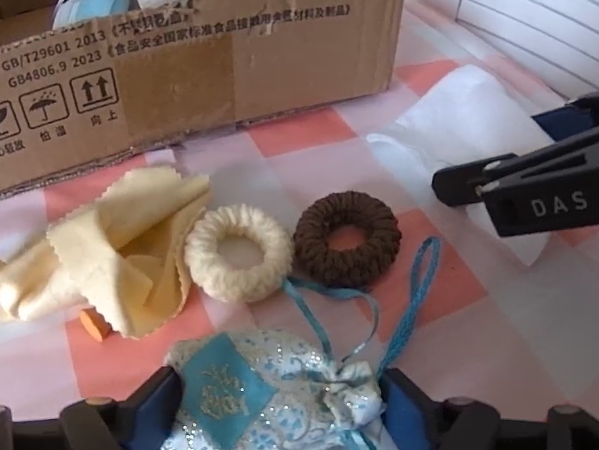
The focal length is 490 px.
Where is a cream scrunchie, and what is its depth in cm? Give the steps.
Location: (201, 266)
Endpoints: (186, 243), (291, 264)
Size in pixels = sqrt((291 - 186)^2 + (264 - 243)^2) = 107 px
True size ≈ 4.1 cm
Depth = focal length * true size / size in pixels = 490 * 4.1 / 107 = 18.8 cm
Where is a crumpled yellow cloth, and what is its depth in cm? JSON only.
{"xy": [88, 253], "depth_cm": 15.6}
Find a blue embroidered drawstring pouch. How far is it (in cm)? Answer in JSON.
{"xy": [260, 410], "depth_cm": 13.3}
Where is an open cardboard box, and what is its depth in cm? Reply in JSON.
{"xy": [168, 81], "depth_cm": 21.4}
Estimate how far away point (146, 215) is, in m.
0.20
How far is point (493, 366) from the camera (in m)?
0.17
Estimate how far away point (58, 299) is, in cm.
16.5
